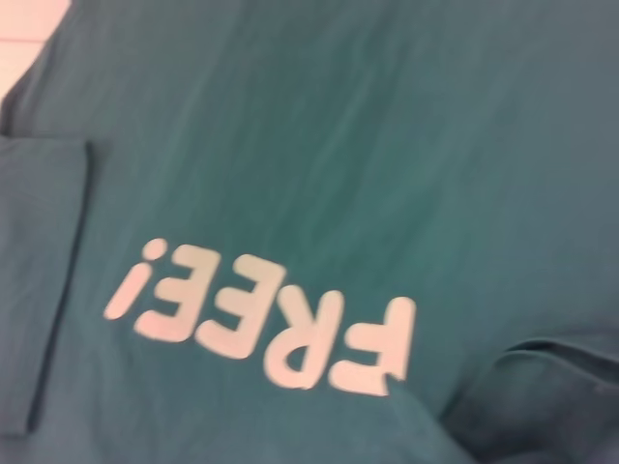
Q: The spot at <590, 234> is how far from the camera?
A: I'd say 10.6 inches.
Q: The spot at <405, 131> is how far from the camera?
A: I'd say 12.9 inches.
Q: The spot at <454, 259> is how far from the camera?
A: I'd say 11.2 inches.
Q: The spot at <391, 208> is how far from the camera?
A: I'd say 12.1 inches.
Q: The spot at <115, 192> is how far from the camera?
A: I'd say 14.7 inches.
Q: The spot at <481, 25> is how far from the camera?
A: I'd say 13.5 inches.
Q: Next, the distance between the spot at <356, 83> and the spot at <115, 192>.
A: Around 6.5 inches.
